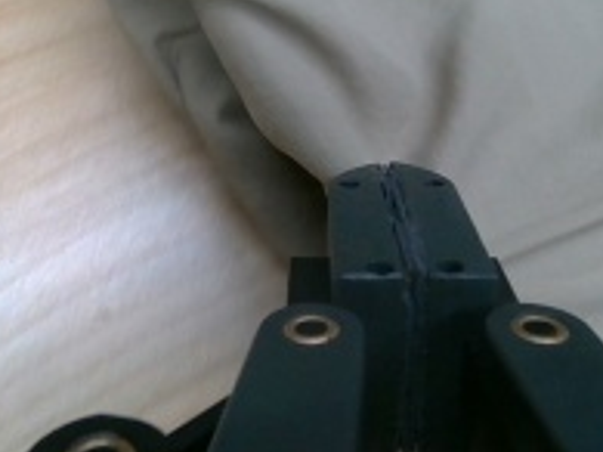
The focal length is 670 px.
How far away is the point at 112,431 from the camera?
2.55 inches

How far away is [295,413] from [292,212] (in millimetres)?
101

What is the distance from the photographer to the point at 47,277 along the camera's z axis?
0.151 meters

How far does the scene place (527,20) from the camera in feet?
0.613

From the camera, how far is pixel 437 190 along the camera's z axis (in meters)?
0.112

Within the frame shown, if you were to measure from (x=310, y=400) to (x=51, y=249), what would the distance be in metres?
0.107

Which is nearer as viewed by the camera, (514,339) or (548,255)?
(514,339)

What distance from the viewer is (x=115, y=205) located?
15.9cm

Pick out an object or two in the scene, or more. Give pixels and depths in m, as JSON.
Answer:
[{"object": "shorts", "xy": [527, 10], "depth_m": 0.188}]

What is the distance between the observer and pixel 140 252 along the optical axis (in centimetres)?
15.6

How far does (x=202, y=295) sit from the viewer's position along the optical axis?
0.154m

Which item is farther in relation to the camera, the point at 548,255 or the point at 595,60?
the point at 595,60

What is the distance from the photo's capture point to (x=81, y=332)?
14.8cm

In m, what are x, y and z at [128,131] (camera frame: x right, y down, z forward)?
(-0.043, -0.024, 0.167)

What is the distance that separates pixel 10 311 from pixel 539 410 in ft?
0.394

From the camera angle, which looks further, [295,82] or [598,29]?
[598,29]

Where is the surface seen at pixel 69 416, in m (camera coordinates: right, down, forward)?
(-0.047, 0.039, 0.141)

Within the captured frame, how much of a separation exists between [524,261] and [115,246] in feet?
0.325
